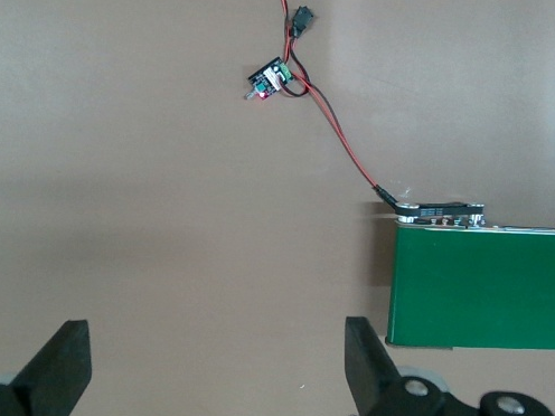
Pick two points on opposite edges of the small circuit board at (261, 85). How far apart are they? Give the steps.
Physical span ≈ 6.6 cm
Opposite edges: (245, 97), (287, 67)
Span in pixels = √((287 - 245)² + (97 - 67)²) = 52 px
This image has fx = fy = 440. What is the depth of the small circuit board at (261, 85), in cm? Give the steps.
Depth = focal length · physical span / span in pixels = 440 · 6.6 / 52 = 55.8 cm
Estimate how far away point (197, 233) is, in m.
0.587
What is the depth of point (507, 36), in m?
0.566
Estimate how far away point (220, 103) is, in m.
0.569
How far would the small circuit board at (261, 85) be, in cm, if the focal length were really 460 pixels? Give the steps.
Depth = focal length · physical span / span in pixels = 460 · 6.6 / 52 = 58.4 cm
